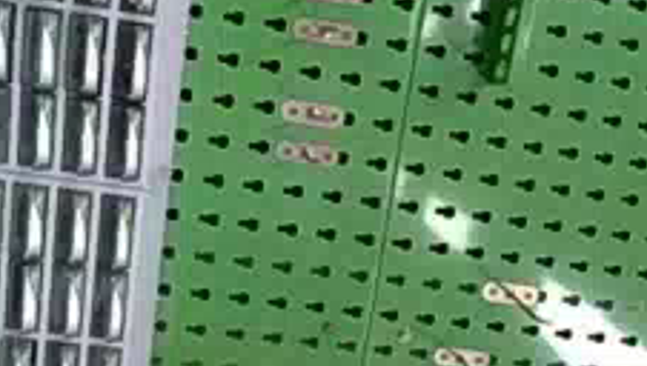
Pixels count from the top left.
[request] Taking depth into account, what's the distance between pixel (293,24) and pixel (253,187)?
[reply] roughly 21 centimetres
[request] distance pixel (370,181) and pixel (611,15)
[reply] roughly 36 centimetres
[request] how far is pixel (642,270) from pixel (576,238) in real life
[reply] roughly 12 centimetres
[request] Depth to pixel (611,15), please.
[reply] roughly 76 centimetres
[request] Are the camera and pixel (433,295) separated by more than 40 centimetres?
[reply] yes
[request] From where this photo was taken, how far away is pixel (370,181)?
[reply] roughly 78 centimetres
